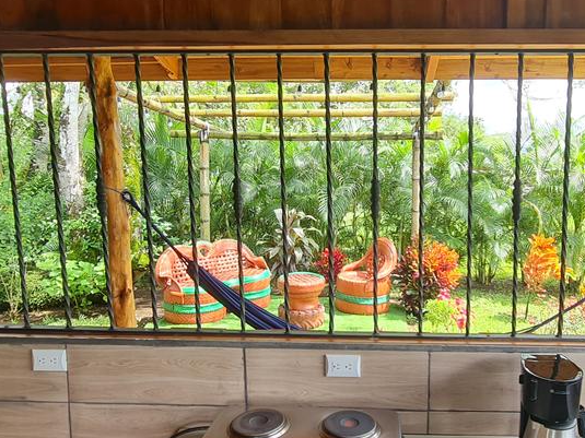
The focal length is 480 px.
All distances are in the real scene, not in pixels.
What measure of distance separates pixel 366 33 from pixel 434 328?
4.20 meters

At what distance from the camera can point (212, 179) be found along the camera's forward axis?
759cm

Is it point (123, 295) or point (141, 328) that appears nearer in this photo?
point (141, 328)

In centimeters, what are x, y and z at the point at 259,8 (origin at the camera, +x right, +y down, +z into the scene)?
(-7, -57, 136)

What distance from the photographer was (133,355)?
143cm

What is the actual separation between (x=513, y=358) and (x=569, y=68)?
840mm

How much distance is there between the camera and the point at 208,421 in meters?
1.39

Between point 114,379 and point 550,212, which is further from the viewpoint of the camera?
point 550,212

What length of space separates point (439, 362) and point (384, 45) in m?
0.87

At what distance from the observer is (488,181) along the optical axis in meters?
6.58

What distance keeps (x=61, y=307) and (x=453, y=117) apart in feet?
19.6

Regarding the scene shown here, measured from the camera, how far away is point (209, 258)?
390 cm

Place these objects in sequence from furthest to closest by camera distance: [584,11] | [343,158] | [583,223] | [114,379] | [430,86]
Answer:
[343,158]
[583,223]
[430,86]
[114,379]
[584,11]

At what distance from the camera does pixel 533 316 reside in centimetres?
565

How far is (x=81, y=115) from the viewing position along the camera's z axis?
756 centimetres

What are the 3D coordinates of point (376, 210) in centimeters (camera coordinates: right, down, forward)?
(27, -2, 145)

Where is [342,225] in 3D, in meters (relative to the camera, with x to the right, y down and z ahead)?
(0.80, 0.12, 7.00)

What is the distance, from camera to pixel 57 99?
309 inches

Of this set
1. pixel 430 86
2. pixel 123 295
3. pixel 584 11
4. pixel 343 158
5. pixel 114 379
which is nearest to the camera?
pixel 584 11

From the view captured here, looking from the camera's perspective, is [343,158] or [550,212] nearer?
[550,212]

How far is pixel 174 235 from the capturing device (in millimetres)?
6323

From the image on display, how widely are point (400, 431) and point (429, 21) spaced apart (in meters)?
1.08

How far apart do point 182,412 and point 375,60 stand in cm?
115
